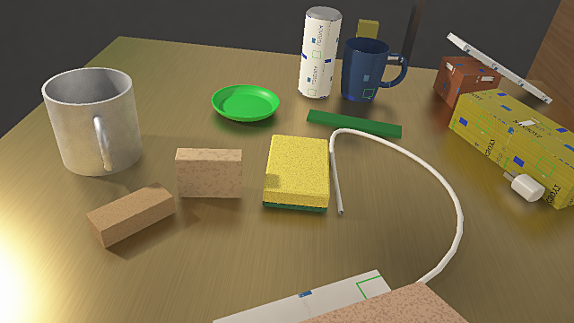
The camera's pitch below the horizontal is 37 deg.
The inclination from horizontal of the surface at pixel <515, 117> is 0 deg.
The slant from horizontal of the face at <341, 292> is 0 deg.
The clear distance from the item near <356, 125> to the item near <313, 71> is 1.5 inches.
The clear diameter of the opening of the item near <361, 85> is 2.7 inches.
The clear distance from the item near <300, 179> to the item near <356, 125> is 3.0 inches.
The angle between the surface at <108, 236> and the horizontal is 90 deg.
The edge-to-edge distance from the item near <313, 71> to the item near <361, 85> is 0.5 inches.
